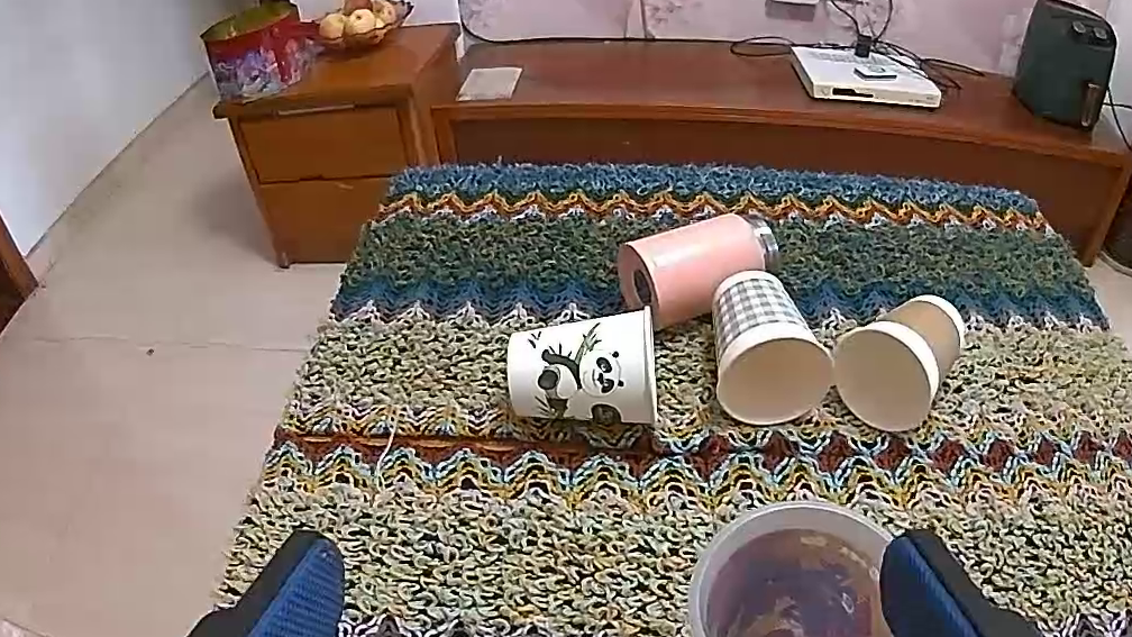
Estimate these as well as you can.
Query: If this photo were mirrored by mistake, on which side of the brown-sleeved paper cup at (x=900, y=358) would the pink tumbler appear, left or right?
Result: right
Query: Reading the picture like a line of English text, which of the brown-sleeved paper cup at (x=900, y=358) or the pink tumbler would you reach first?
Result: the pink tumbler
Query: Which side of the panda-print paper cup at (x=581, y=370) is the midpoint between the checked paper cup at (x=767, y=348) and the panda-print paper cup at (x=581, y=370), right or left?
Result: right
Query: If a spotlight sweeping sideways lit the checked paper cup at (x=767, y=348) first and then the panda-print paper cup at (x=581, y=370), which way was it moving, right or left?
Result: left
